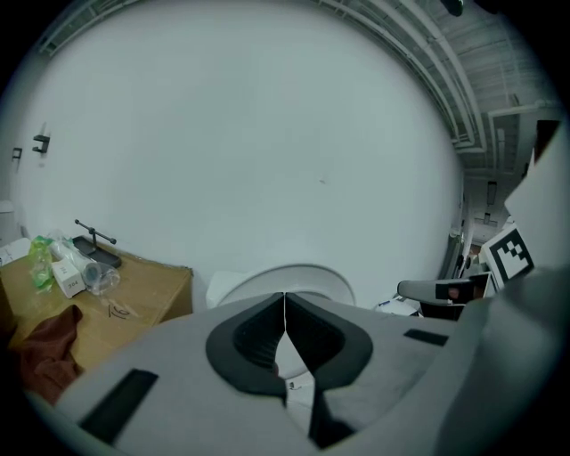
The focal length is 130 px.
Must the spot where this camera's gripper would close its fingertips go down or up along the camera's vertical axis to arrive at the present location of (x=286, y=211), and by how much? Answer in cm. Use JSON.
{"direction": "up", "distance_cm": 10.7}

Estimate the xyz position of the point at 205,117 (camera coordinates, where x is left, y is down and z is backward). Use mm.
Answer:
(251, -354, -322)

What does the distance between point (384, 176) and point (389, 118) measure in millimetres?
367

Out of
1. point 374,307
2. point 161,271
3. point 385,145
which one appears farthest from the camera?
point 374,307

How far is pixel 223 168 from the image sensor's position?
372 millimetres

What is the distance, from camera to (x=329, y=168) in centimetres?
46.2

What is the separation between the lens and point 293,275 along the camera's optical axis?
0.245 metres

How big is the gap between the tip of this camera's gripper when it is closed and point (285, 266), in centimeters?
13.2

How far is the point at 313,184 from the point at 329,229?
180 mm

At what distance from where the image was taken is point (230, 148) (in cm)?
36.5

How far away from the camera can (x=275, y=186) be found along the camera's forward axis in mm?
423

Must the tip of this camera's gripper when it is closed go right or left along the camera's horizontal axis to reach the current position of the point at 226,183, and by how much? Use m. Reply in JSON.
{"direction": "left", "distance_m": 0.182}

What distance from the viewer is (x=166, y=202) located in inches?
13.41

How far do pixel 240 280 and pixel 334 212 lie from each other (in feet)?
1.358

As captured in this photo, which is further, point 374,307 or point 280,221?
point 374,307

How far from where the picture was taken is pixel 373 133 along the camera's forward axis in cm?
48.9

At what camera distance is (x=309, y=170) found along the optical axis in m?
0.443

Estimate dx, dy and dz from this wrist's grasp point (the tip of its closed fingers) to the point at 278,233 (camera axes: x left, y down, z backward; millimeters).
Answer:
(27, -32, -341)

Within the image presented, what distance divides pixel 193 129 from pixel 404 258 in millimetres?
1254

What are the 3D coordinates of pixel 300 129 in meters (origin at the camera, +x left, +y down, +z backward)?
(-0.059, -0.343, -0.409)

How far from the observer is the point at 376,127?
488 millimetres

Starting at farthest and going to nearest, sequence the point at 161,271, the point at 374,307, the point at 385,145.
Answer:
the point at 374,307 > the point at 385,145 > the point at 161,271

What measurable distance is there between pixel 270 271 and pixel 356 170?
0.522 meters

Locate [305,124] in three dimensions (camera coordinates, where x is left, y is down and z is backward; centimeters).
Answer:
(-7.6, -36.9, -40.9)

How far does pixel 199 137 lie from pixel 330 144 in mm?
454

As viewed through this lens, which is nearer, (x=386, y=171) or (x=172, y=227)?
(x=172, y=227)
